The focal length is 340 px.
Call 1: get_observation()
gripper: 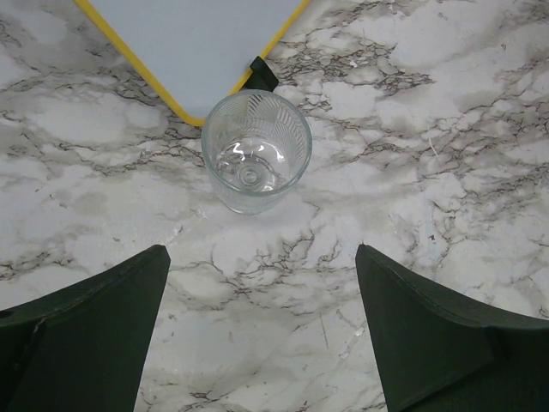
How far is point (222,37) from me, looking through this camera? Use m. 0.274 metres, roughly.
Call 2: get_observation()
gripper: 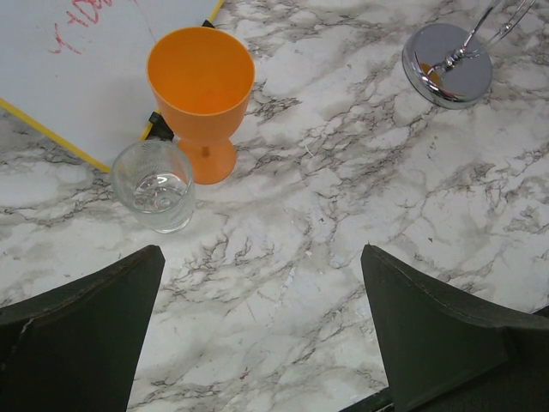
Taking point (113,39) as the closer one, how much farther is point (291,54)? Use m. 0.145 metres farther.
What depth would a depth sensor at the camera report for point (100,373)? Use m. 0.097 metres.
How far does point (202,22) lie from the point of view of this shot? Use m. Around 0.435 metres.
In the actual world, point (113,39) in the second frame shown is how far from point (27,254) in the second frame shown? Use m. It's about 0.243 metres.
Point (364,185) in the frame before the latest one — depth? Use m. That's 0.331 metres.
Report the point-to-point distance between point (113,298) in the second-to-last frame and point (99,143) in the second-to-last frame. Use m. ~0.249 metres
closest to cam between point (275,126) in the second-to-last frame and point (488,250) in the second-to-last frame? Point (275,126) in the second-to-last frame is closer.
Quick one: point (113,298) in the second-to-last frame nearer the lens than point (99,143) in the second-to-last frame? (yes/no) yes
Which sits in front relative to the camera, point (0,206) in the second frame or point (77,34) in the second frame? That's point (77,34) in the second frame.
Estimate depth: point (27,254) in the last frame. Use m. Depth: 0.356 metres.
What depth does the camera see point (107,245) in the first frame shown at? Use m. Point (107,245) in the first frame shown sits about 0.290 metres away.
